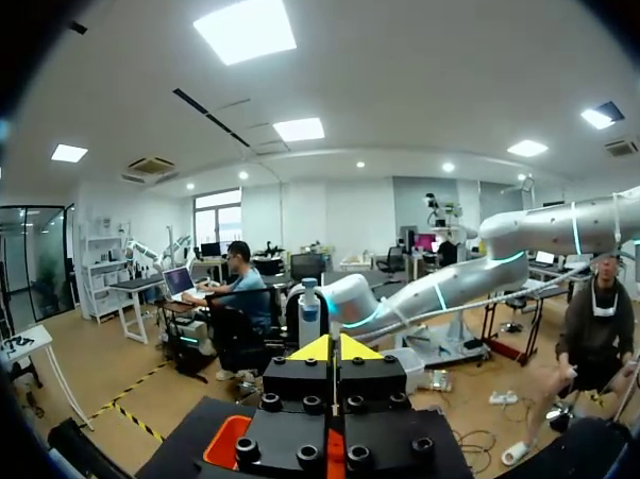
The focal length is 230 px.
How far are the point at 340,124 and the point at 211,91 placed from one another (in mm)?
1689

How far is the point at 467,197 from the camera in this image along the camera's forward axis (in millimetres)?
4760

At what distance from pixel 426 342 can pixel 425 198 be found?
142.5cm

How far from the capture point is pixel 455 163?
12.077 feet

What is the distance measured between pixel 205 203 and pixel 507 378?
668.1 centimetres

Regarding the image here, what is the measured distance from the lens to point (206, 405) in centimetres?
46.4

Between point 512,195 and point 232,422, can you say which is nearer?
point 232,422

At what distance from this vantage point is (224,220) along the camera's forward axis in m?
5.385

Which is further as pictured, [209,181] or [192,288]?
[209,181]

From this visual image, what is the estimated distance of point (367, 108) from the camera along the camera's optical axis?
2.263m

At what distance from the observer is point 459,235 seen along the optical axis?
1.759m

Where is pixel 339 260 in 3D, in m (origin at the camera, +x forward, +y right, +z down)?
(5.028, 0.440, 0.477)

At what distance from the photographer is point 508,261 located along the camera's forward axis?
0.352m

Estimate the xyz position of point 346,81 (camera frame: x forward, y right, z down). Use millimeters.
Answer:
(1730, 217, -1495)

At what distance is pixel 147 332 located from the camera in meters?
2.310

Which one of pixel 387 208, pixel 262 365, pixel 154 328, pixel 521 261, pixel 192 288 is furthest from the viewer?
pixel 387 208

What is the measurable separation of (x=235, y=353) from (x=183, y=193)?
5.322 m

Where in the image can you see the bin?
(224, 444)
